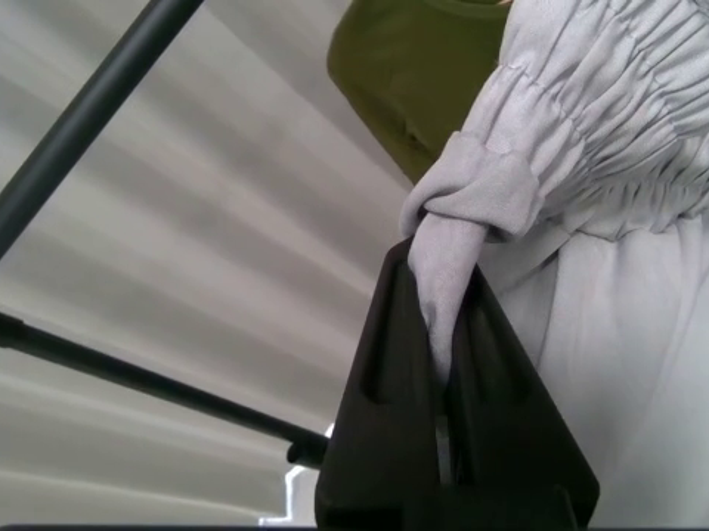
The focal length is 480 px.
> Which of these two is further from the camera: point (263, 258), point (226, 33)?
point (263, 258)
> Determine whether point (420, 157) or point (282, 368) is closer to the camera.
point (420, 157)
